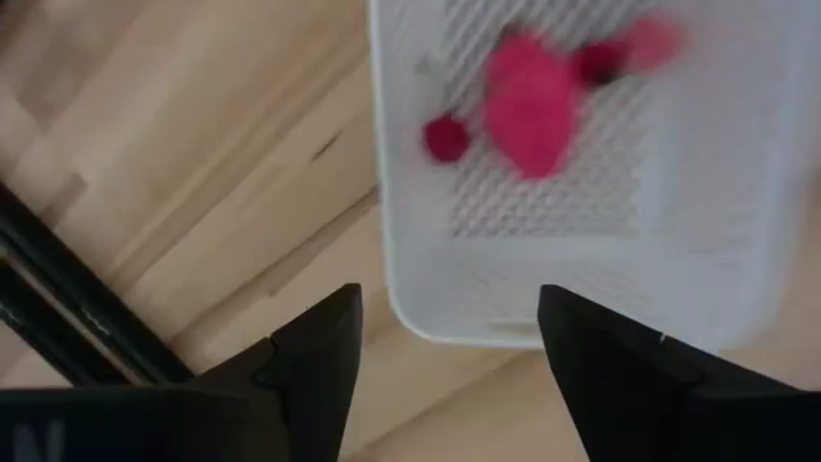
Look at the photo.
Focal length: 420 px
Measured only along the gripper's pointing direction, how far away from the fingertips is the small red berry @ (445, 130)? A rough figure will do. Reply in plain English.
=> Moving straight along its axis, the tool tip reaches the level of the small red berry @ (445, 130) after 14cm.
If you want to line up with the white basket @ (657, 230), is it a left or a right move? Reply in plain English.
=> The white basket @ (657, 230) lies to the gripper's right.
How far does the hand need to go straight ahead to be even with the white basket @ (657, 230)? A rough figure will do. Reply in plain English.
=> The approach depth from the fingertips to the white basket @ (657, 230) is about 13cm.
up/down in my cam frame to face the small red berry @ (445, 130)
Reply in plain English.
=> In the wrist camera frame, the gripper points at the small red berry @ (445, 130) by going up.
